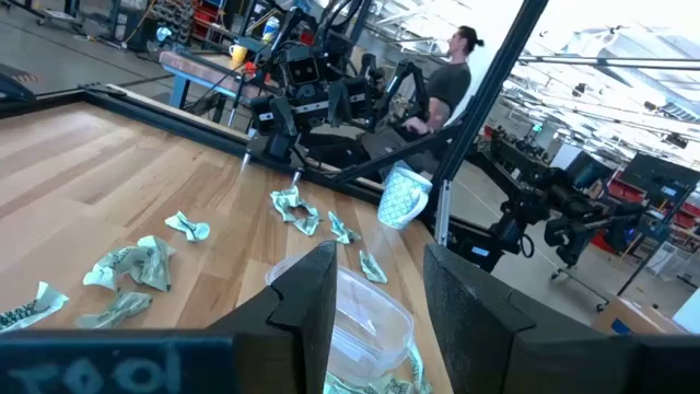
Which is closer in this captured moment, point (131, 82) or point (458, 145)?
point (458, 145)

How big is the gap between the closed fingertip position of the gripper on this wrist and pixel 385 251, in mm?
491

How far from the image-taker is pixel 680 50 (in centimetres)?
400.7

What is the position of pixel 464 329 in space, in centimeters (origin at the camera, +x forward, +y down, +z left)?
(7.8, 2.9, -2.5)

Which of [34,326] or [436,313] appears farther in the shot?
[34,326]

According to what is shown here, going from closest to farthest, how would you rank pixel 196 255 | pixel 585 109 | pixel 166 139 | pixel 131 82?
1. pixel 196 255
2. pixel 166 139
3. pixel 131 82
4. pixel 585 109

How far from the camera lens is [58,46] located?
3.441 metres

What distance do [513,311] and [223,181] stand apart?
57.6 cm

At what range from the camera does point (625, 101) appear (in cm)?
424.2

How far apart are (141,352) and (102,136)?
25.41 inches

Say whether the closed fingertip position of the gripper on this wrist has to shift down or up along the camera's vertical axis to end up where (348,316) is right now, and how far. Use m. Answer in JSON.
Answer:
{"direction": "down", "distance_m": 0.102}

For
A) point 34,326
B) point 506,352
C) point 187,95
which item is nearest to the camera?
point 506,352

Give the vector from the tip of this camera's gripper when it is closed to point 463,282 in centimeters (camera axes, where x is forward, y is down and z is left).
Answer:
(-3.0, -0.1, -1.5)

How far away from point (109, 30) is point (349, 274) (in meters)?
5.105

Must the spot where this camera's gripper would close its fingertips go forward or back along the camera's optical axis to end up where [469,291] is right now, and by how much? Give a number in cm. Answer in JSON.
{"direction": "back", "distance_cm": 3.4}

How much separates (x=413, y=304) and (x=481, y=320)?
42.7 cm

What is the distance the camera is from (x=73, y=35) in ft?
13.194

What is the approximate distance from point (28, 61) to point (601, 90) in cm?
578.4

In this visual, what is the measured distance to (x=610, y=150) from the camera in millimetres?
4180

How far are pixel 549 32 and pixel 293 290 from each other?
17.730 ft

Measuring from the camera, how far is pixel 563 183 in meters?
0.818

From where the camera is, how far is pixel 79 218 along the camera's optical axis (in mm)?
360

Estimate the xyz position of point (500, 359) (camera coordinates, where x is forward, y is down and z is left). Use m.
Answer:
(0.064, 0.029, -0.027)

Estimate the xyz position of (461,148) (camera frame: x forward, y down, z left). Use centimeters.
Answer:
(75.4, -11.2, -23.1)

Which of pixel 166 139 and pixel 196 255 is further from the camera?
pixel 166 139

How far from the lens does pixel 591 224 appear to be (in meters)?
0.744

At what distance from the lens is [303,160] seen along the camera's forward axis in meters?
0.754
